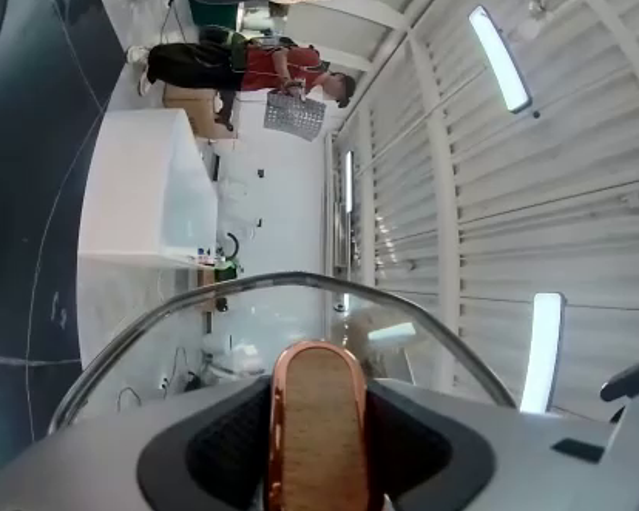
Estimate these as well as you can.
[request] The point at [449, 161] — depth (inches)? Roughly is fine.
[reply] about 85 in
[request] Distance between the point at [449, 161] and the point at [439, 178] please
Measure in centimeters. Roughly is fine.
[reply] about 26 cm
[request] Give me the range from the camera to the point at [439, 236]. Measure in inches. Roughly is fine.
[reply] about 84 in
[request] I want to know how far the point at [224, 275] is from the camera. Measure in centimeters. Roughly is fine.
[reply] about 283 cm
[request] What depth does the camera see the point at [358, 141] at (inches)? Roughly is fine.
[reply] about 152 in
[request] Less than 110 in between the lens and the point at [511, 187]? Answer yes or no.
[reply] yes
